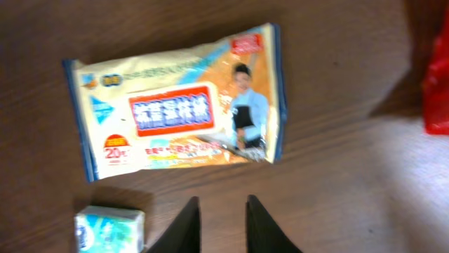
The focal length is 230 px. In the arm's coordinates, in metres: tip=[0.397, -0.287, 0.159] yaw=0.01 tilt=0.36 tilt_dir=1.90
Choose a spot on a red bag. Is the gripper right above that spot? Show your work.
Red bag: pixel (437, 76)
Where the gripper would land: (240, 145)
Offset right in the picture: about 0.183 m
Offset up in the picture: about 0.069 m
Picture right, in the arm's axes = (cos(yaw), sin(yaw)) = (cos(0.01), sin(0.01)) = (1.000, 0.010)
Picture up, in the arm's axes = (-sin(yaw), cos(yaw)) = (-0.010, 1.000)
Move = offset right * picture right + offset up * picture up = 0.183 * (1.000, 0.010) + 0.069 * (-0.010, 1.000) = (0.182, 0.071) m
Goal = tip + move = (0.397, -0.287) + (0.182, 0.071) = (0.579, -0.216) m
Distance to move = sqrt(0.182^2 + 0.071^2) = 0.195 m
Lined up (within 0.02 m)? 0.195 >= 0.02, so no
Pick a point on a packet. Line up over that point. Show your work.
Packet: pixel (181, 108)
Where the gripper would land: (240, 145)
Offset right in the picture: about -0.059 m
Offset up in the picture: about 0.036 m
Picture right, in the arm's axes = (cos(yaw), sin(yaw)) = (cos(0.01), sin(0.01)) = (1.000, 0.010)
Picture up, in the arm's axes = (-sin(yaw), cos(yaw)) = (-0.010, 1.000)
Move = offset right * picture right + offset up * picture up = -0.059 * (1.000, 0.010) + 0.036 * (-0.010, 1.000) = (-0.059, 0.035) m
Goal = tip + move = (0.397, -0.287) + (-0.059, 0.035) = (0.338, -0.252) m
Distance to move = sqrt((-0.059)^2 + 0.035^2) = 0.069 m
Lined up already (within 0.02 m)? 0.069 >= 0.02, so no
